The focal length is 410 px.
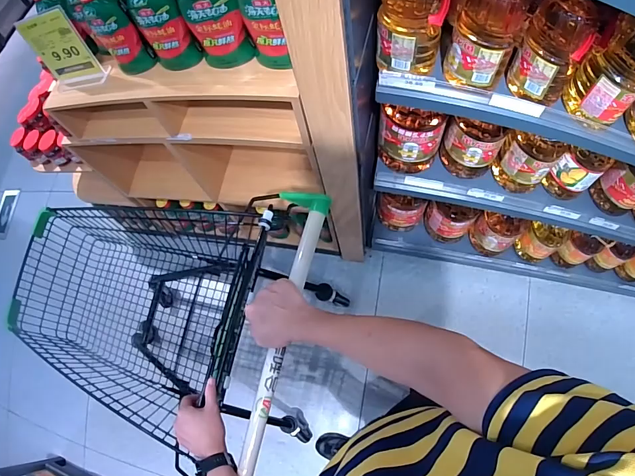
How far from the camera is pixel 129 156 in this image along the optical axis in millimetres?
1211

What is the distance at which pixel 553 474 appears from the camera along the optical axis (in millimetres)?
185

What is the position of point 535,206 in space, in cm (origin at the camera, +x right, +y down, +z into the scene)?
(59.2, -10.1, 100.4)

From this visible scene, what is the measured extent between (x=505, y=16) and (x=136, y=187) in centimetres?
118.0

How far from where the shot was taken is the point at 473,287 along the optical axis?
56.54 inches

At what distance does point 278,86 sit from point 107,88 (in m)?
0.375

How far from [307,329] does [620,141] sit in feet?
2.368

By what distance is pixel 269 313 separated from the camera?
0.570m

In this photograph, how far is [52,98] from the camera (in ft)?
2.401

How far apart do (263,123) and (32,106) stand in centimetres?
85.6

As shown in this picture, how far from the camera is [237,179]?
1.209 m

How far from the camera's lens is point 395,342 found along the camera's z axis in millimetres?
409

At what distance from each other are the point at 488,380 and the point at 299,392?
1.194 meters

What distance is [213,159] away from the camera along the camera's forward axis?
47.14 inches

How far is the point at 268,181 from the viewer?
46.93 inches

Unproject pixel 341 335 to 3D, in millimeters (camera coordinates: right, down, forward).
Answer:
(28, 116, 478)

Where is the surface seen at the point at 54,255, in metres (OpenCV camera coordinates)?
(-0.756, 0.021, 0.992)
